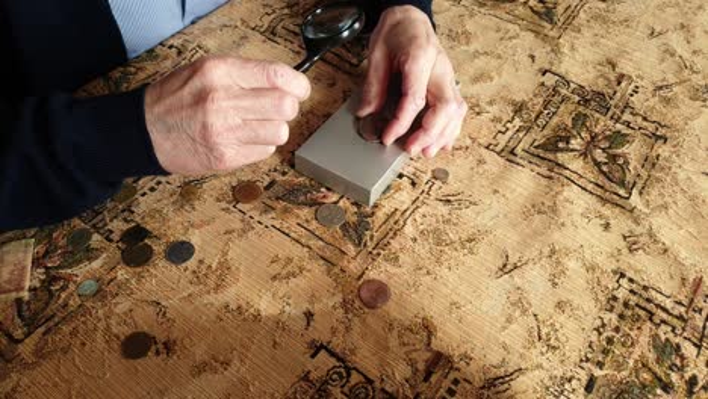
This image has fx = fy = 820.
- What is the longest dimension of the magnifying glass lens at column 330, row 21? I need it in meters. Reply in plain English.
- The longest visible dimension of the magnifying glass lens at column 330, row 21 is 0.045 m.
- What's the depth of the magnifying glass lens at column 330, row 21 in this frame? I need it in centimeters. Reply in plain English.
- The z-distance from the camera to the magnifying glass lens at column 330, row 21 is 63.3 cm.
